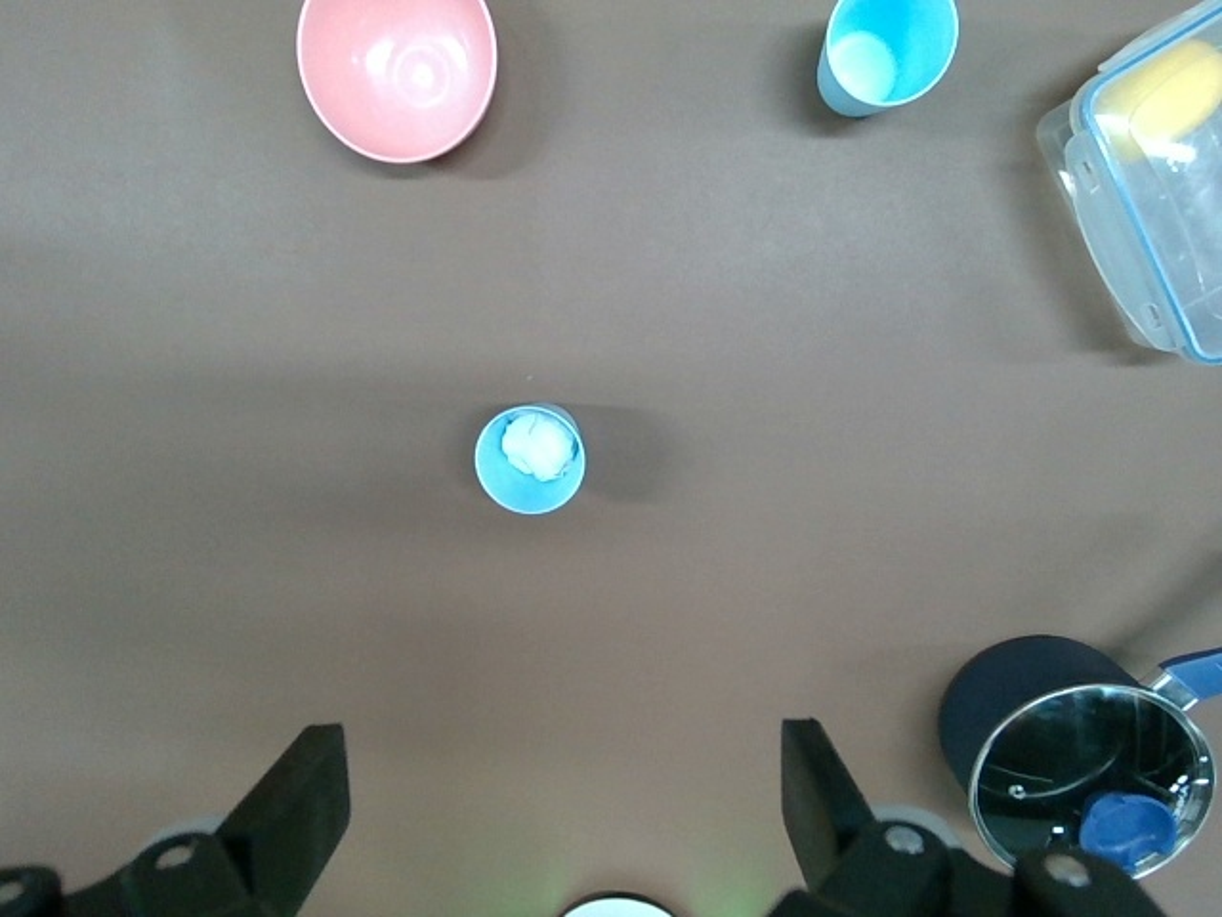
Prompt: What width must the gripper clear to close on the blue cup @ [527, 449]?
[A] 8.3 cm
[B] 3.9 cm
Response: [A]

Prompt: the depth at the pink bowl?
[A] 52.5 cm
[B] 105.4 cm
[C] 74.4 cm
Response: [A]

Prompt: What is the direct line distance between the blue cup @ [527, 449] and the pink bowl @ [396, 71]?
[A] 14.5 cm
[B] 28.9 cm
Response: [B]

